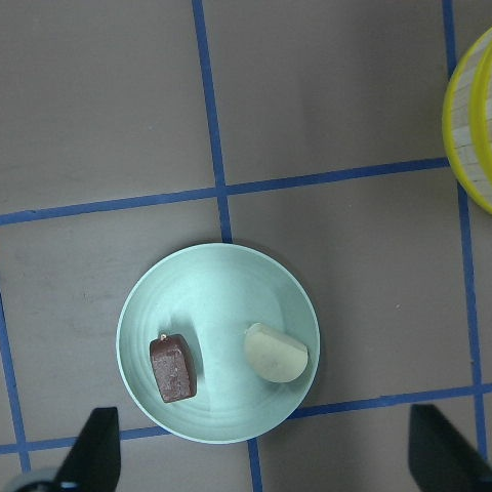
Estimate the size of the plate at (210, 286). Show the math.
Physical size ≈ 19.7 cm
Edges: (116, 343), (319, 343)
Size in the image = 319 - 116 = 203 px
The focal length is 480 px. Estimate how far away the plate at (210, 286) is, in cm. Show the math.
Depth = focal length · physical size / size in the image = 480 · 19.7 / 203 = 46.6 cm
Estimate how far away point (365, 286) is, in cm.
48.4
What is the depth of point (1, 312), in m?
0.486
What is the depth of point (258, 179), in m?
0.475
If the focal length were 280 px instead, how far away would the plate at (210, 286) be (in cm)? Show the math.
Depth = focal length · physical size / size in the image = 280 · 19.7 / 203 = 27.2 cm
